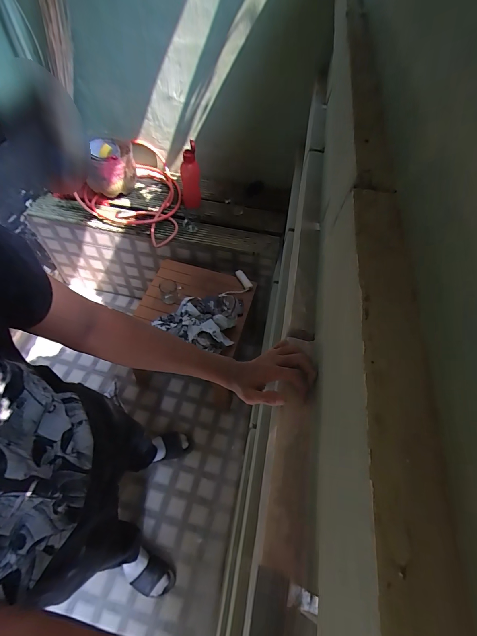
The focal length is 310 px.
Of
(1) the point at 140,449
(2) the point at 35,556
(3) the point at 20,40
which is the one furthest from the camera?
(3) the point at 20,40

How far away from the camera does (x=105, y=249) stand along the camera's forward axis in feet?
4.818

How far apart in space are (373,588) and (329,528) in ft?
0.212

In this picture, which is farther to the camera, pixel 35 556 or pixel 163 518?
pixel 163 518

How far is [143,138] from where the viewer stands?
142.2cm

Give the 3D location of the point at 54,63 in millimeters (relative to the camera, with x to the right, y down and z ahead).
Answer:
(-704, -973, 1176)

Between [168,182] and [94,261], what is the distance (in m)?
0.541

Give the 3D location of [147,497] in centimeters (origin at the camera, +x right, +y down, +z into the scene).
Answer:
(-38.7, 75.7, 130.1)

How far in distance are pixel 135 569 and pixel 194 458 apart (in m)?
0.429

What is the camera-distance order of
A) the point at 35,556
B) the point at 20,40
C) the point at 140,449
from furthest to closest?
the point at 20,40
the point at 140,449
the point at 35,556

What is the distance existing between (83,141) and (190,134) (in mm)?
465

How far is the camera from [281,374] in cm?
46.4

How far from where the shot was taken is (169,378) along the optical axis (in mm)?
1546

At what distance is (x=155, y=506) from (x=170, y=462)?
6.84 inches

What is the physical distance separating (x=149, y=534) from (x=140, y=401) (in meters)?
0.543

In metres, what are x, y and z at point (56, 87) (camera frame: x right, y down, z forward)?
(-0.721, -0.915, 1.219)

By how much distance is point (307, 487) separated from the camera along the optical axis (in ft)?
1.295

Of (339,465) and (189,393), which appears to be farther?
(189,393)

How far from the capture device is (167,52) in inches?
44.59

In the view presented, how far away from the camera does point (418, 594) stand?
0.413 feet

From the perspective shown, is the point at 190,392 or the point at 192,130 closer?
the point at 192,130

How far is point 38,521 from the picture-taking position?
371mm

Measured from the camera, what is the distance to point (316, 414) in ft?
1.409
